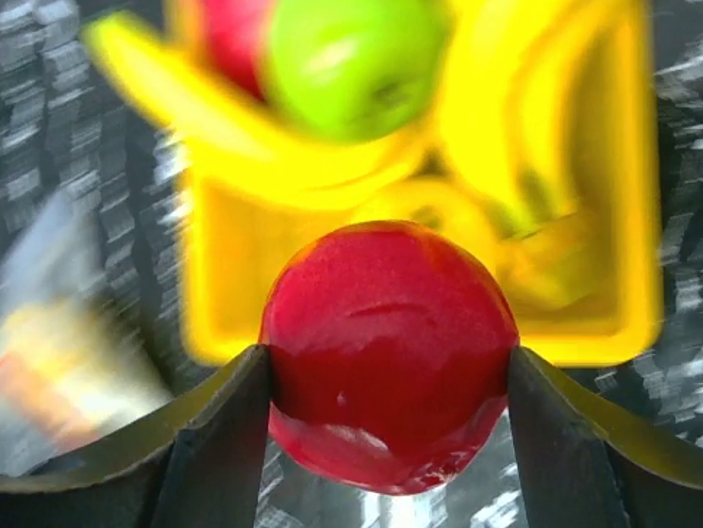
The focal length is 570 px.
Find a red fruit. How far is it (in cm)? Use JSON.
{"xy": [389, 330], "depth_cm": 13.1}
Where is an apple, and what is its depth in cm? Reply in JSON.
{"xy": [357, 21], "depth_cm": 22.5}
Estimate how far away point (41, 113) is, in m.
0.46
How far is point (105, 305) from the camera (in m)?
0.44
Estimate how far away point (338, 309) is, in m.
0.13
